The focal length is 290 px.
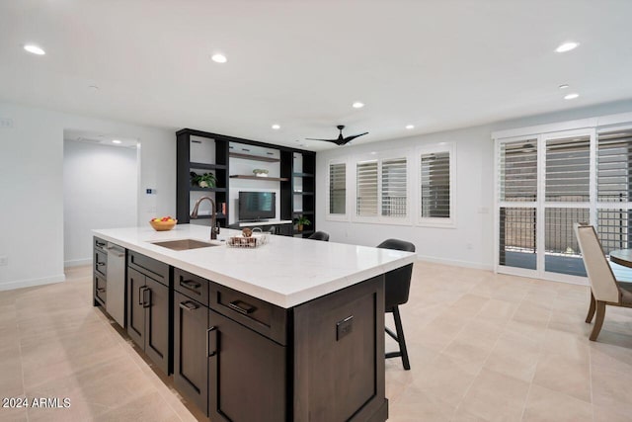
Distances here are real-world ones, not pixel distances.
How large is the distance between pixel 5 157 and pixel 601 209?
8315 millimetres

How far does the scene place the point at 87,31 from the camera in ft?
7.52

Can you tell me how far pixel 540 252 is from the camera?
4.55m

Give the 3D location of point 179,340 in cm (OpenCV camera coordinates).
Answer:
(-82, 77, 174)

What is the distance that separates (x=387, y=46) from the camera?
254 centimetres

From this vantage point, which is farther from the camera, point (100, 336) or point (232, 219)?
point (232, 219)

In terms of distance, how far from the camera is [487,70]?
299cm

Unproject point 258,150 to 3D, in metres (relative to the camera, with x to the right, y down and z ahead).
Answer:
(-1.38, -1.44, 6.95)

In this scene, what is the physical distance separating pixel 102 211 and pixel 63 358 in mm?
4577

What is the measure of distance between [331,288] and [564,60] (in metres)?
3.30

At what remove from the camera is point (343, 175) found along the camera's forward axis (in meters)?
7.43

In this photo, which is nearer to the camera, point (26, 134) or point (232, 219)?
point (26, 134)

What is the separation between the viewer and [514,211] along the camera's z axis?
4.82 meters

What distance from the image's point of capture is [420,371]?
6.94 ft

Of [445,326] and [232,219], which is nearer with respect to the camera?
[445,326]

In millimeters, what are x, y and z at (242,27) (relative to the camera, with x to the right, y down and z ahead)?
(-571, -1426, 2260)

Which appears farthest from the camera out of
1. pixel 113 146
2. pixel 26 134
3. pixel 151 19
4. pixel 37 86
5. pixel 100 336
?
pixel 113 146

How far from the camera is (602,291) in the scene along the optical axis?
2.53 metres

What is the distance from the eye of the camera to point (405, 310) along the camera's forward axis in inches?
128

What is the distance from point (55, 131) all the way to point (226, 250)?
14.2ft

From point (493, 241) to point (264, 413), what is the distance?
5069mm

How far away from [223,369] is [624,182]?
5355mm

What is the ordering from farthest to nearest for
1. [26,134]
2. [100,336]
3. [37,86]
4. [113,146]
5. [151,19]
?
1. [113,146]
2. [26,134]
3. [37,86]
4. [100,336]
5. [151,19]
